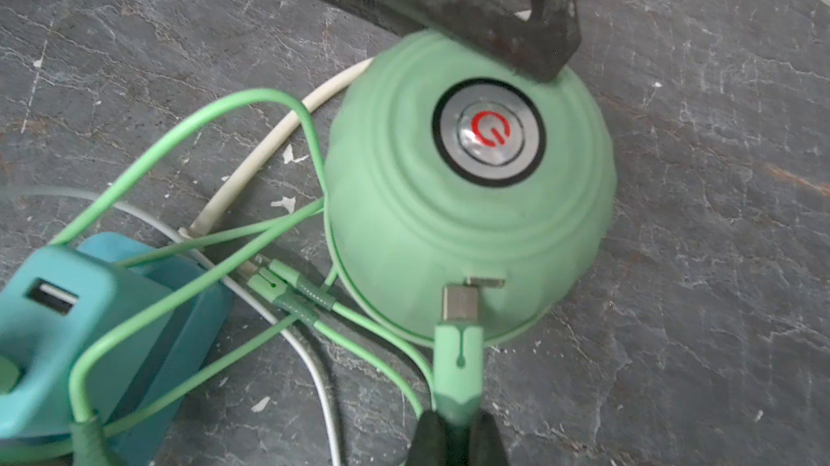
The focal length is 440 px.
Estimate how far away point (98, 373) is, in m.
0.117
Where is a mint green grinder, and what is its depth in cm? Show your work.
Position in the image: (472, 179)
Edges: (326, 160), (603, 236)
Apparent size = sqrt((603 - 326)^2 + (236 - 160)^2) = 287 px
Real size: about 7.2 cm
Distance from the camera = focal length * real size / apparent size = 440 * 7.2 / 287 = 11.0 cm
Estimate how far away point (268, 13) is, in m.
0.244
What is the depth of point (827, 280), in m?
0.240
